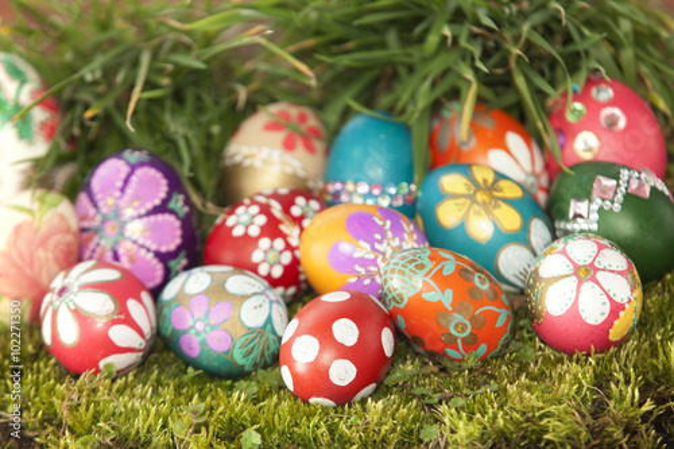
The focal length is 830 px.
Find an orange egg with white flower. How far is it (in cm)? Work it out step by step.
Pixel: (489, 146)
Edges: (433, 122), (549, 177)
Size in pixels = sqrt((549 - 433)^2 + (177 - 122)^2) = 128 px
Actual size: about 5.4 cm
Depth = focal length * actual size / size in pixels = 830 * 5.4 / 128 = 35.0 cm
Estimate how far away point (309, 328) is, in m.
0.278
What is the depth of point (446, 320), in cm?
28.5
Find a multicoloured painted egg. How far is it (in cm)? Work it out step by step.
Pixel: (138, 217)
Edges: (101, 162), (177, 274)
Size in pixels = sqrt((177 - 101)^2 + (274 - 162)^2) = 135 px
Actual size: about 5.5 cm
Depth = focal length * actual size / size in pixels = 830 * 5.5 / 135 = 33.8 cm
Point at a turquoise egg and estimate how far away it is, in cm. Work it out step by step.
Pixel: (484, 220)
Edges: (425, 178), (535, 256)
Size in pixels = sqrt((535 - 425)^2 + (256 - 178)^2) = 135 px
Actual size: about 5.2 cm
Depth = focal length * actual size / size in pixels = 830 * 5.2 / 135 = 32.0 cm
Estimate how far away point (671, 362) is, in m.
0.276
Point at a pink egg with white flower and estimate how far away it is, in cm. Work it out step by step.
Pixel: (584, 294)
Edges: (581, 235), (585, 352)
Size in pixels = sqrt((585 - 581)^2 + (352 - 235)^2) = 117 px
Actual size: about 4.1 cm
Depth = focal length * actual size / size in pixels = 830 * 4.1 / 117 = 29.1 cm
